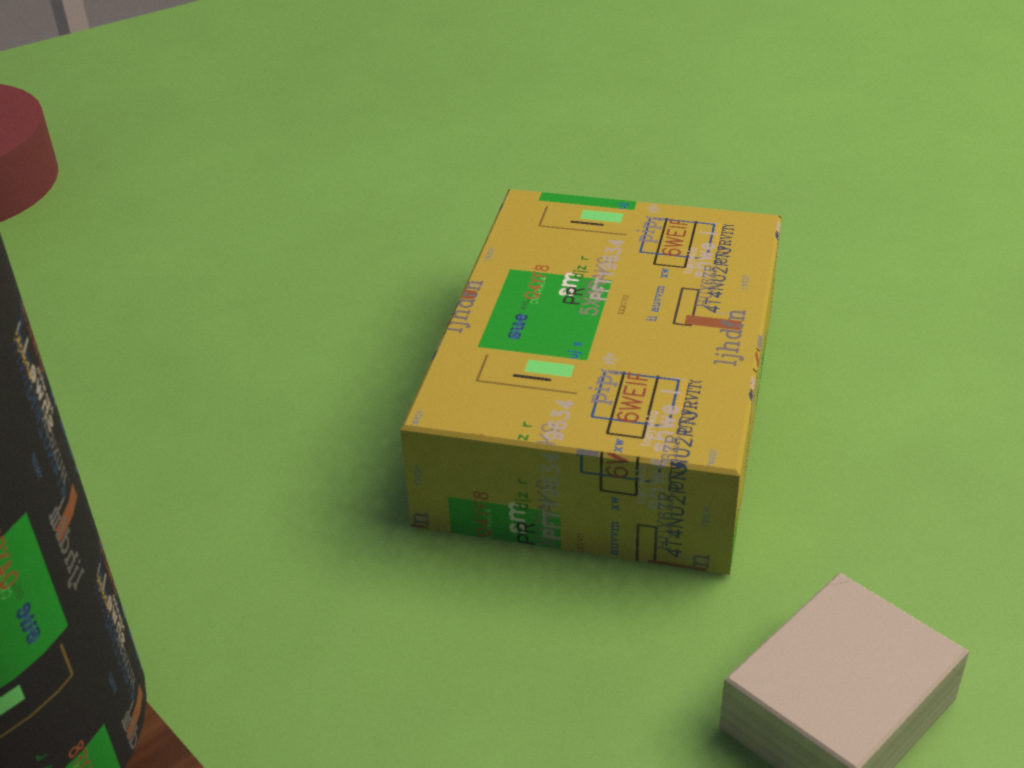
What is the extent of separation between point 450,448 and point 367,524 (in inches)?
1.27

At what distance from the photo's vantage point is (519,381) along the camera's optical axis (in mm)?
283

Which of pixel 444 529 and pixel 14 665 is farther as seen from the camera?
pixel 444 529

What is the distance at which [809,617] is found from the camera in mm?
250

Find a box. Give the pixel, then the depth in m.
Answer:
[598,381], 0.282 m

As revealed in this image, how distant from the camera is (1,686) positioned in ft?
0.671

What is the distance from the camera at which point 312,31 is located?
48.1cm

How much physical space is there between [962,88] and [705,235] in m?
0.159

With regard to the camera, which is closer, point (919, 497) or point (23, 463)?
point (23, 463)

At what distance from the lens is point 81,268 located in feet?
1.220

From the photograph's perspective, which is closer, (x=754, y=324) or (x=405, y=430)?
(x=405, y=430)

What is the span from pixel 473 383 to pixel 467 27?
0.764ft

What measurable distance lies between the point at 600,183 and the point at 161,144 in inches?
5.42

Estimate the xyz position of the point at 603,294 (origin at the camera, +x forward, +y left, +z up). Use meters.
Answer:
(0.305, -0.020, 0.020)

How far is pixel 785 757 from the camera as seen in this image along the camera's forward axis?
23.8 cm

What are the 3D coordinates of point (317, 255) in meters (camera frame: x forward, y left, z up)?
(0.373, 0.053, 0.035)

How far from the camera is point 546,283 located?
309mm

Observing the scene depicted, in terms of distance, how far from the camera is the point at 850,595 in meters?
0.254
